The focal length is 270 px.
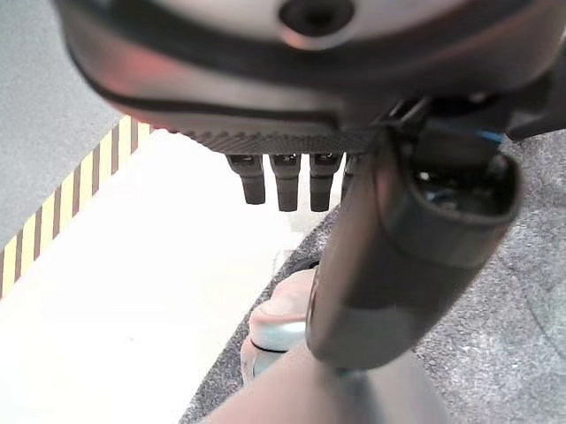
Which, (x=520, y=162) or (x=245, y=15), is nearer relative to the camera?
(x=245, y=15)

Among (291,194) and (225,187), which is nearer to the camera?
(291,194)

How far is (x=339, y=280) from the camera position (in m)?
0.076

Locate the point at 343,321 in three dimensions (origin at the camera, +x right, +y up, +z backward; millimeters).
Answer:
(15, -31, -84)

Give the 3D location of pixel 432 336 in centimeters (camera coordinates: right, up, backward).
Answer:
(24.6, -20.4, -49.0)

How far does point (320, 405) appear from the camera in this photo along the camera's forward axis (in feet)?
0.308

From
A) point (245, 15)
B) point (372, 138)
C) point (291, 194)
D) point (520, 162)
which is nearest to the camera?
point (245, 15)

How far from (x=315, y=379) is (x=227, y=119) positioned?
96 millimetres

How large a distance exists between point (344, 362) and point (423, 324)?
0.127 feet

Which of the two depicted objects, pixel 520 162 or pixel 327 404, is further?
pixel 520 162

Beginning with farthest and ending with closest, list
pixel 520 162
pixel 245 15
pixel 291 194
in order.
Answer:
pixel 520 162 > pixel 291 194 > pixel 245 15

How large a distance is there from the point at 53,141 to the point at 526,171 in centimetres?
99.8

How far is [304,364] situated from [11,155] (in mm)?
855

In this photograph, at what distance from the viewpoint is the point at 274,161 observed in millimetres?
158

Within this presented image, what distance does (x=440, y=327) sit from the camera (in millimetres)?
491

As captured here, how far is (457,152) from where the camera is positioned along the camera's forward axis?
0.177 ft

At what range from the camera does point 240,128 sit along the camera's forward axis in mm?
67

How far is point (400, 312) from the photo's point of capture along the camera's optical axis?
7.4cm

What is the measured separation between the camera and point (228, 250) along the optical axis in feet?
1.775

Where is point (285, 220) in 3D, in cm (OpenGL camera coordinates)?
(-2.3, 0.7, -53.7)

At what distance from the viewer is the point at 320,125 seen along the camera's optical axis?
6.2cm

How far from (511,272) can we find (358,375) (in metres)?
0.540

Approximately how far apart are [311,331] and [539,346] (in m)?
0.599
